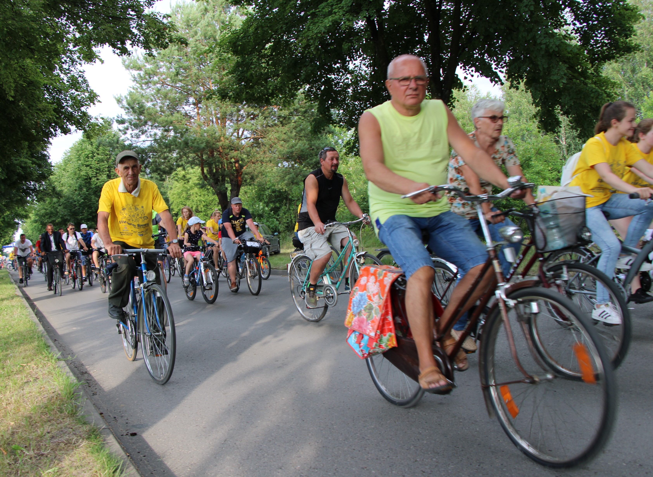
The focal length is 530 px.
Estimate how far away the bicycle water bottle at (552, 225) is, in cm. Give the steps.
Endpoints: (542, 203), (553, 250)
Physical size ≈ 28.9 cm
Size in the image = √((553 - 542)² + (250 - 203)²) = 48 px
Depth = focal length × physical size / size in the image = 530 × 28.9 / 48 = 319.1 cm
